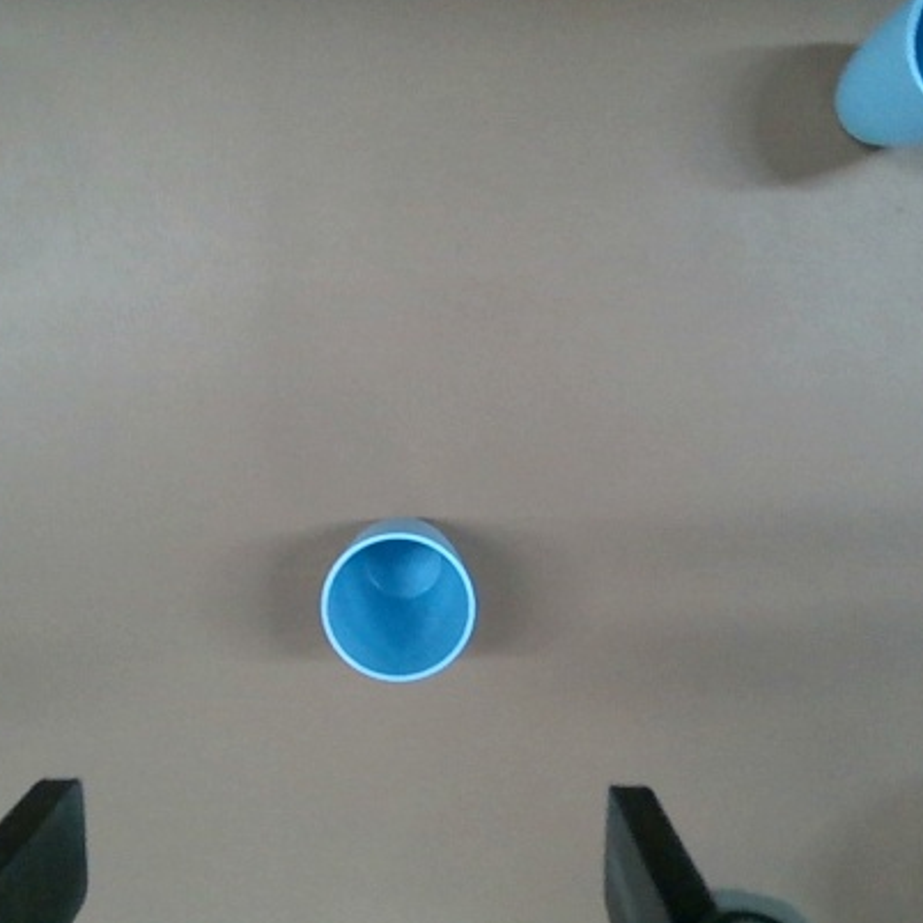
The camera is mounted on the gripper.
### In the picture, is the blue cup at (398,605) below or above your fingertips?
above

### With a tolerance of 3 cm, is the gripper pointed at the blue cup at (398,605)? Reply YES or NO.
NO

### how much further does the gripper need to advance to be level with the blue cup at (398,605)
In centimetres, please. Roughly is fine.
38

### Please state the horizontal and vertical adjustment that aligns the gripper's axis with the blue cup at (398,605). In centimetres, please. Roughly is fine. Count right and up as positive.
(1, -6)

